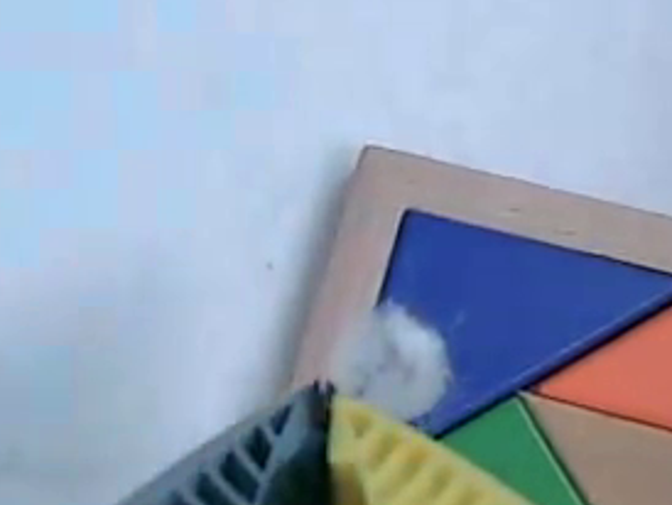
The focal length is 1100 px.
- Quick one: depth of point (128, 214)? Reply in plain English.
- I'd estimate 19.2 cm.
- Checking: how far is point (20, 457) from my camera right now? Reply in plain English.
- Around 18.0 cm.
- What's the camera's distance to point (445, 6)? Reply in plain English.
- It's 20.2 cm away.
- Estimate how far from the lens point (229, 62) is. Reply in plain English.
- It's 20.0 cm away.
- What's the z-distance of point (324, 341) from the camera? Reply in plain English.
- The depth is 17.8 cm.
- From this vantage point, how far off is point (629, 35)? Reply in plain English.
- About 19.9 cm.
